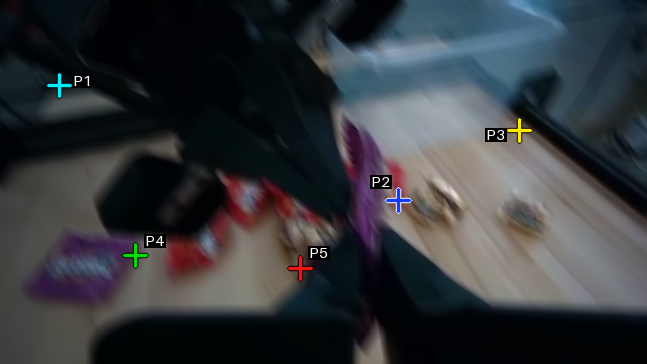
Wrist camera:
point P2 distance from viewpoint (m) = 0.382
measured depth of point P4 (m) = 0.341
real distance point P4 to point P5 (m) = 0.174
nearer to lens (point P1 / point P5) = point P5
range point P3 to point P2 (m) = 0.242
